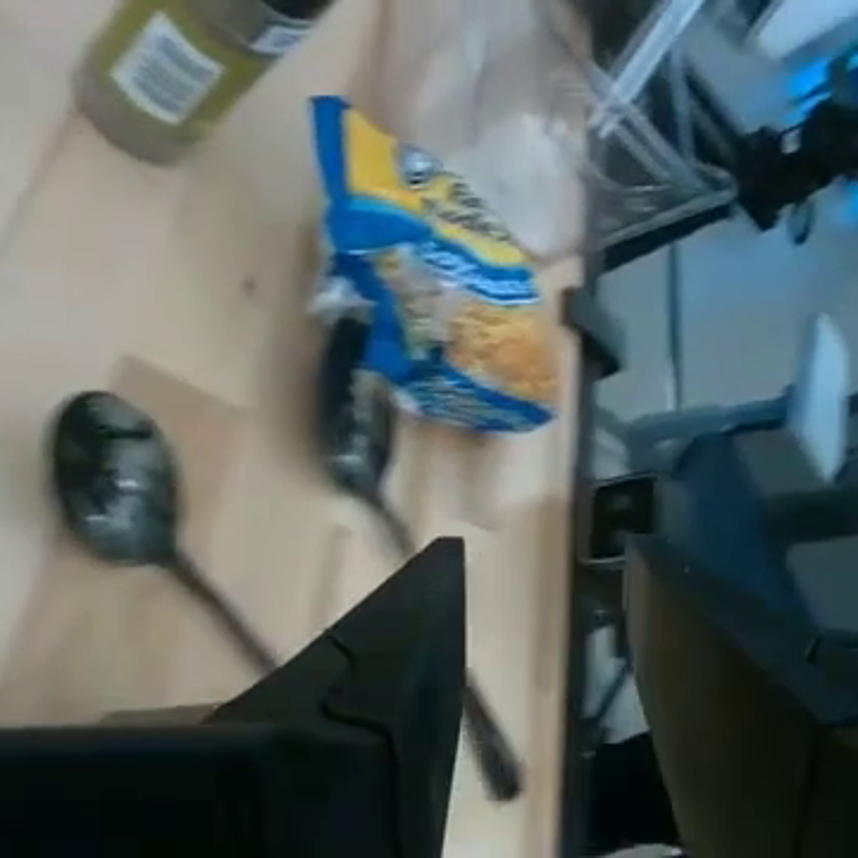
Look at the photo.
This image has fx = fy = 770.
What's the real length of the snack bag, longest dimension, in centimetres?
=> I'd guess 14.4cm.
